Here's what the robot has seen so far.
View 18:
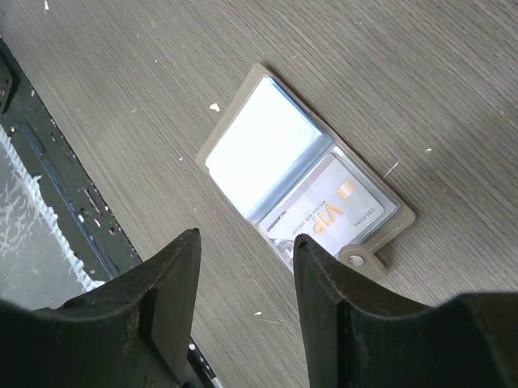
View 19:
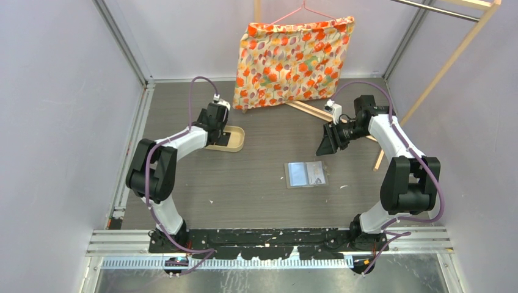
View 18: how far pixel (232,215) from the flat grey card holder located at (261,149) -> In the real scene, pixel (232,215) and the flat grey card holder located at (261,149) are separated by 7.1 centimetres, point to point.
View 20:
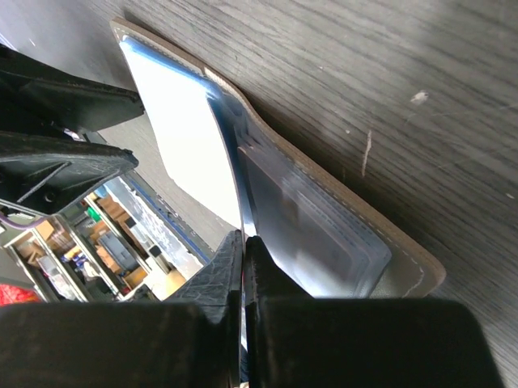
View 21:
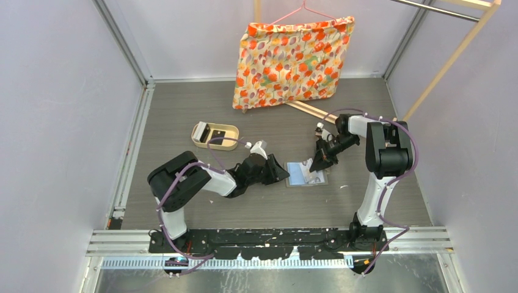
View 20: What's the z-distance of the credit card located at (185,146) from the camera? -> The credit card located at (185,146) is at a depth of 16.6 centimetres.
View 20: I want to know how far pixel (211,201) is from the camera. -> From the lens, pixel (211,201) is about 18.8 centimetres away.
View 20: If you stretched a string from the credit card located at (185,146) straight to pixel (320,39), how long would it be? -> The real-world distance between the credit card located at (185,146) and pixel (320,39) is approximately 10.0 centimetres.
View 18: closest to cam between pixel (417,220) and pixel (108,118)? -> Between pixel (417,220) and pixel (108,118), the lens is nearest to pixel (417,220).
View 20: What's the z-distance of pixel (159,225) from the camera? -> Pixel (159,225) has a depth from the camera of 54.7 centimetres.
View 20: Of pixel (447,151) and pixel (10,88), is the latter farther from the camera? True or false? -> true
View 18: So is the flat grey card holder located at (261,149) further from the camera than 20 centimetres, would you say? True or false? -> true
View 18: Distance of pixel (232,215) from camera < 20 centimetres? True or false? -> false
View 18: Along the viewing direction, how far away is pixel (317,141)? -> The depth of pixel (317,141) is 24.3 centimetres.
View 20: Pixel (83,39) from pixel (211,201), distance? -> The distance of pixel (83,39) from pixel (211,201) is about 14.0 centimetres.
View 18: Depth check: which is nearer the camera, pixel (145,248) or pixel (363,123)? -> Between pixel (145,248) and pixel (363,123), the lens is nearest to pixel (363,123).
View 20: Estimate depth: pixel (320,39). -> Pixel (320,39) is at a depth of 7.9 centimetres.
